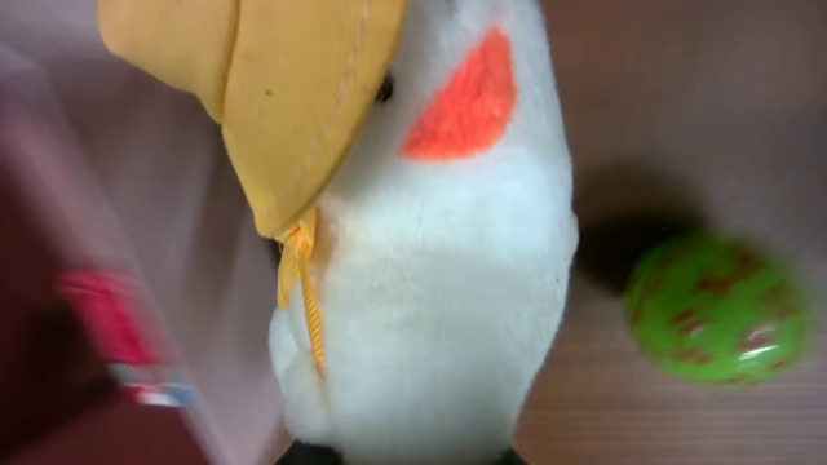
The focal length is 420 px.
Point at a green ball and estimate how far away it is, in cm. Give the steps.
Pixel: (716, 304)
Edge pixels: (703, 381), (732, 242)
Apparent size = sqrt((732 - 703)**2 + (381 - 242)**2) = 142 px
True size ~ 5.8 cm
Depth = focal length * true size / apparent size = 420 * 5.8 / 142 = 17.2 cm
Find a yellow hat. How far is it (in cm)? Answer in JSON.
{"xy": [279, 60], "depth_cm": 7.1}
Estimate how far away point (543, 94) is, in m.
0.090
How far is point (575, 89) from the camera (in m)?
0.191
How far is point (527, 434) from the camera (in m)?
0.269
